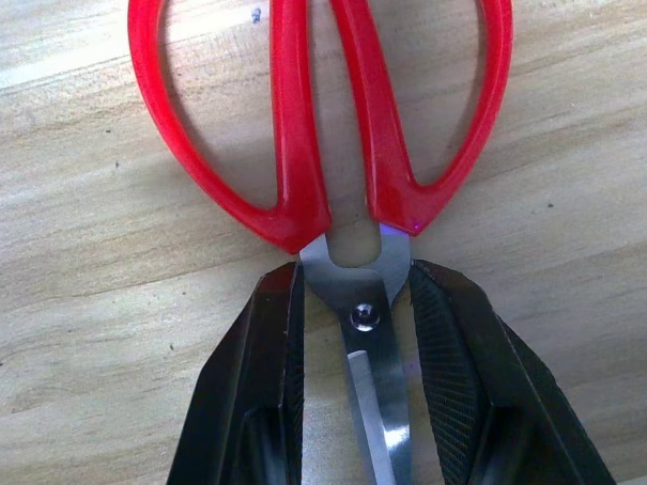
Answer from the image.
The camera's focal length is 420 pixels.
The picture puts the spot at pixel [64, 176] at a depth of 0.10 meters.
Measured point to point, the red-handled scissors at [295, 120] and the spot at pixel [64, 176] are 0.06 meters apart.
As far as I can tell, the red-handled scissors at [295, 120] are 0.09 meters from the camera.
